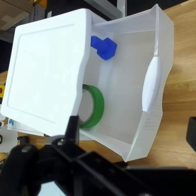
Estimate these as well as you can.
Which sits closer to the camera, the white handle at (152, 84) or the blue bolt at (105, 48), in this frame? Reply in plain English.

The white handle is closer.

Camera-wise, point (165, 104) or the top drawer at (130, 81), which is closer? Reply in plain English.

The top drawer at (130, 81) is in front.

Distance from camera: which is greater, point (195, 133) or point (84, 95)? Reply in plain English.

Point (84, 95), by depth.

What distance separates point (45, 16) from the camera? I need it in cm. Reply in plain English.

265.4 centimeters, roughly.

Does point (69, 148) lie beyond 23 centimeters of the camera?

no

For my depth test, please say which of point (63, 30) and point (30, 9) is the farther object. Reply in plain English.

My answer is point (30, 9).

